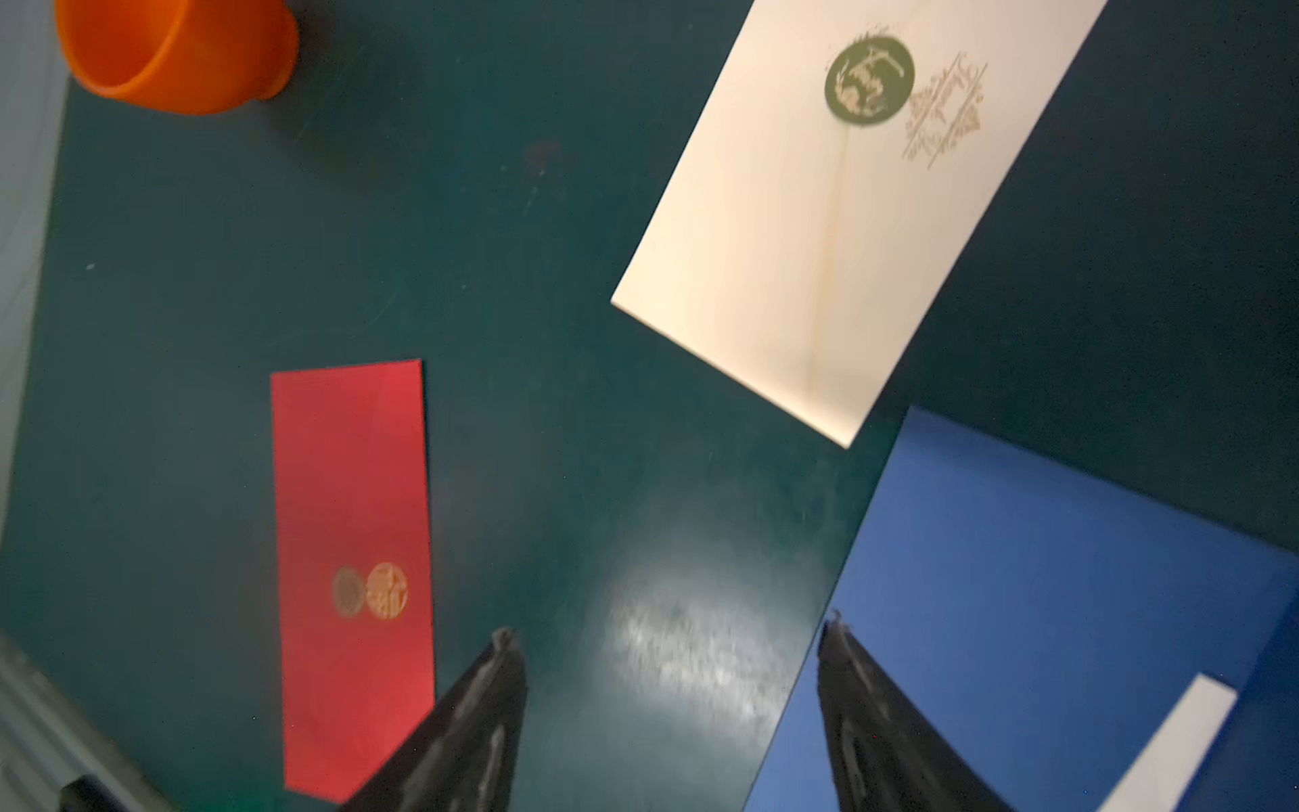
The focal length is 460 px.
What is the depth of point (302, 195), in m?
0.260
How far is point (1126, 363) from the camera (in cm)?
14.1
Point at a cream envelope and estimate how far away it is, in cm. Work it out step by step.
Pixel: (830, 232)
Opposite edges: (720, 75), (977, 225)
Apparent size = √((977 - 720)² + (225 - 75)²) = 298 px
Real size ≈ 10.9 cm
Distance from the camera = focal length × real size / apparent size = 460 × 10.9 / 298 = 16.8 cm
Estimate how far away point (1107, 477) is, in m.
0.143
